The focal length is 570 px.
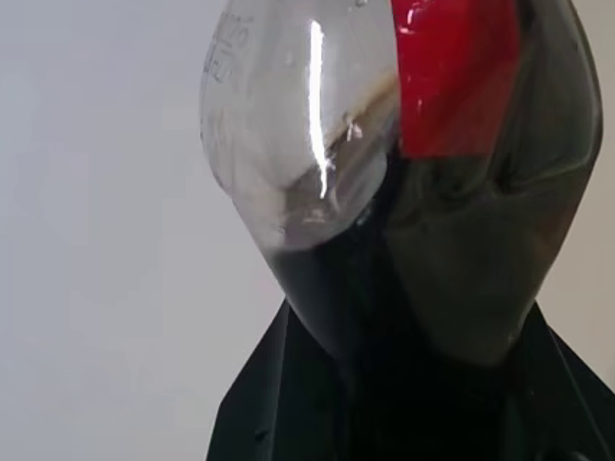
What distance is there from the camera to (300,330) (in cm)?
7.0

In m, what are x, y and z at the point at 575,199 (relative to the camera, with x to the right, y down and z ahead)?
(0.031, -0.004, 0.064)

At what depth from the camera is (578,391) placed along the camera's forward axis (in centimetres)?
6.3

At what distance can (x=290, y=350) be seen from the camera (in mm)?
68

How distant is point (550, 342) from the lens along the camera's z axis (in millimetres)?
68

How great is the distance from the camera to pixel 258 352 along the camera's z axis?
6.9 centimetres

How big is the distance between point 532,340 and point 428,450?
0.060 ft

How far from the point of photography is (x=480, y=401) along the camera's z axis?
6.5 centimetres

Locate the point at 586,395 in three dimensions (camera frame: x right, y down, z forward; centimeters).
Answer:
(3.2, 1.9, 6.3)

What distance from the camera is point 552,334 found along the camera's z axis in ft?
0.227

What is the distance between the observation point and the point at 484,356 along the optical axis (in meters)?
0.064

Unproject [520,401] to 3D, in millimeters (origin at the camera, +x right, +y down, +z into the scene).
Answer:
(24, 19, 62)

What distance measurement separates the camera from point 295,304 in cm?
6.7
